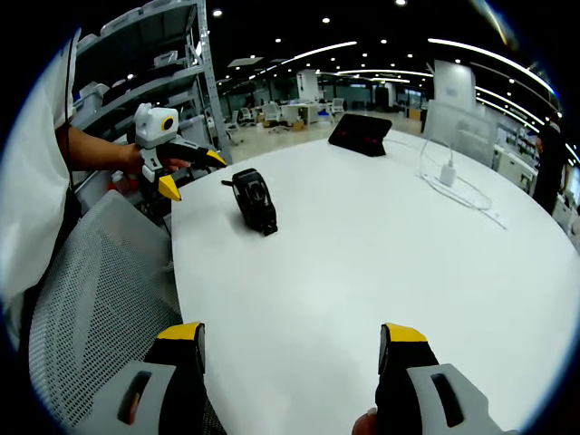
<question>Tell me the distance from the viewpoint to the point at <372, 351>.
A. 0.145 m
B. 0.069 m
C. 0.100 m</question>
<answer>A.</answer>
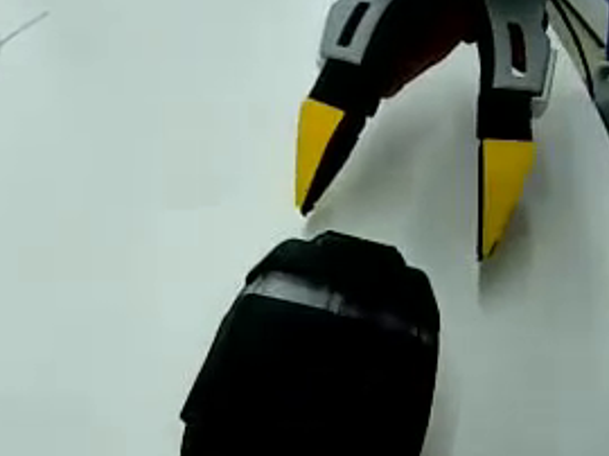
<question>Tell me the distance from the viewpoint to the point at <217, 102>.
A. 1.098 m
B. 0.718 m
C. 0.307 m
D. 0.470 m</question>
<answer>C.</answer>
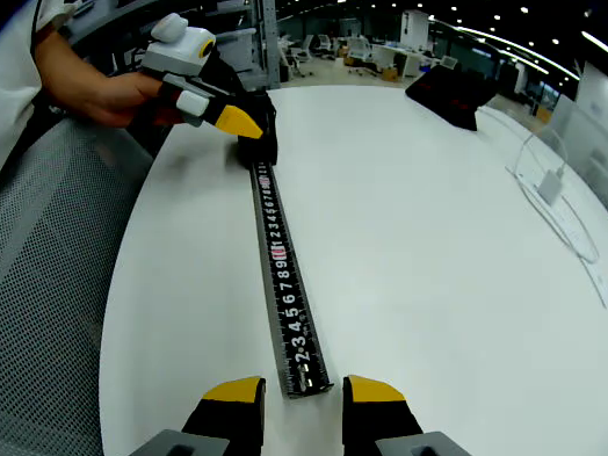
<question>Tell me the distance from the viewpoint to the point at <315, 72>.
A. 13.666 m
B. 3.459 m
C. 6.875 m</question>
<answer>B.</answer>
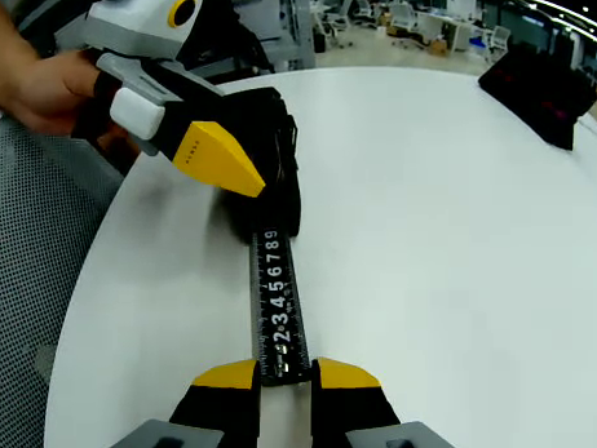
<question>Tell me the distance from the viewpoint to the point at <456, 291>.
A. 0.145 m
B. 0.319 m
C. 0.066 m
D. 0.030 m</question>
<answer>A.</answer>
